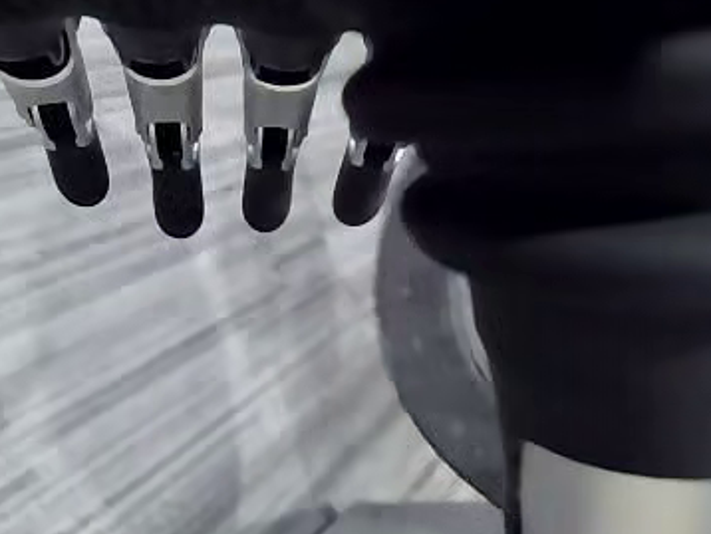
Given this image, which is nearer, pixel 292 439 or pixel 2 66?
pixel 2 66

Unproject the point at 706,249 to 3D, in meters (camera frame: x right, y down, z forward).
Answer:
(0.037, -0.002, 0.069)

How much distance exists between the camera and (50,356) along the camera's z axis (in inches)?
21.51

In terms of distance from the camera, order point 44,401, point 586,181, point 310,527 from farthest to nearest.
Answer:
point 310,527, point 44,401, point 586,181

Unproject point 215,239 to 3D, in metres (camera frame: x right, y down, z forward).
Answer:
(-0.177, -0.035, 0.738)

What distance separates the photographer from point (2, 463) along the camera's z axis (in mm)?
489

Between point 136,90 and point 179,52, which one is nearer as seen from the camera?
point 179,52

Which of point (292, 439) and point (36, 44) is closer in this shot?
point (36, 44)

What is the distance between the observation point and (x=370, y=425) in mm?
849

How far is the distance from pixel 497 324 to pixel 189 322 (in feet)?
2.059

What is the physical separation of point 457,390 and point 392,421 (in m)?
0.424

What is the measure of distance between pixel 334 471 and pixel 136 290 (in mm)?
351

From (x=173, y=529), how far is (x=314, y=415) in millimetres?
244

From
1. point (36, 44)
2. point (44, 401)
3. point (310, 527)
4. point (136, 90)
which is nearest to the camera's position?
point (36, 44)

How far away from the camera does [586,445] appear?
100 millimetres

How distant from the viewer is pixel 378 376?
89.4 cm

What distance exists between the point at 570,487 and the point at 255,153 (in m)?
0.104

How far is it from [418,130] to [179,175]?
0.099 meters

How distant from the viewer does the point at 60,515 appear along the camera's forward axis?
20.13 inches

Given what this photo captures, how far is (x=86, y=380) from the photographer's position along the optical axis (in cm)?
56.6

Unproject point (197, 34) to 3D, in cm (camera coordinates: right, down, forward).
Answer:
(-2.8, -4.0, 10.4)

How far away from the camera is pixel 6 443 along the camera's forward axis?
496 mm

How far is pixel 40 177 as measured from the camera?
0.592 metres
